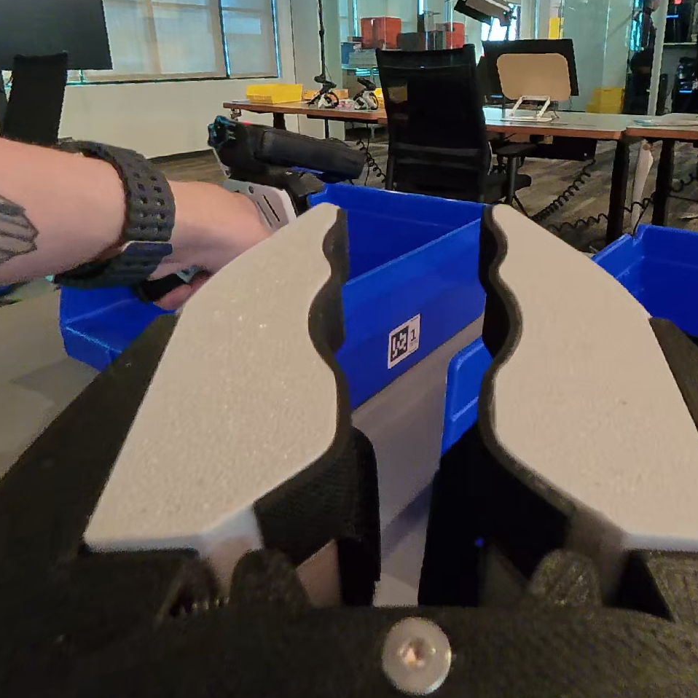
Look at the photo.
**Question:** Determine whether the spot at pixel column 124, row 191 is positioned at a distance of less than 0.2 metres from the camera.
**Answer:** no

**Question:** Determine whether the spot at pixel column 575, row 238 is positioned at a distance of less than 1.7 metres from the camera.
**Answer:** no

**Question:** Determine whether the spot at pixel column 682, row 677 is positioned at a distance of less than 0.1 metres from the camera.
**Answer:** yes

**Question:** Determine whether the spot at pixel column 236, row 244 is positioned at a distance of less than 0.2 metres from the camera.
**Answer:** no

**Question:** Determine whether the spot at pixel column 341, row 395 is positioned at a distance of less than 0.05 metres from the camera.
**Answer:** no

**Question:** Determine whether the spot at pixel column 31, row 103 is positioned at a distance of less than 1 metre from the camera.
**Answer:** no

